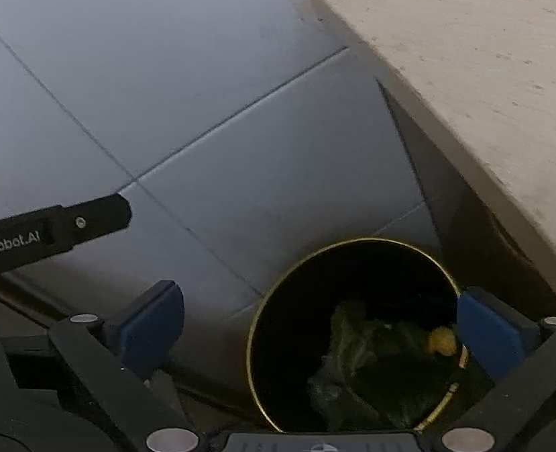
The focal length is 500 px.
(1) what is distance of point column 351, row 42 to the camera
Tell me briefly.
Solution: That's 12.0 inches.
(2) Depth estimate for point column 531, row 115, please. Tell me briefly.
Solution: Its depth is about 7.6 inches.
(3) What distance separates point column 301, row 68 from point column 74, row 23? Tell me briefly.
Solution: Around 7.2 inches.
(4) Which of the two, point column 74, row 23 or point column 404, row 391, is further from the camera? Tell me briefly.
Solution: Point column 404, row 391 is farther.
(5) Which sits closer to the camera, point column 230, row 189 or point column 301, row 68, in this frame? Tell me briefly.
Solution: Point column 301, row 68 is closer to the camera.
(6) Estimate the camera's range to point column 394, row 135. Tell me briefly.
Solution: Its depth is about 18.6 inches.
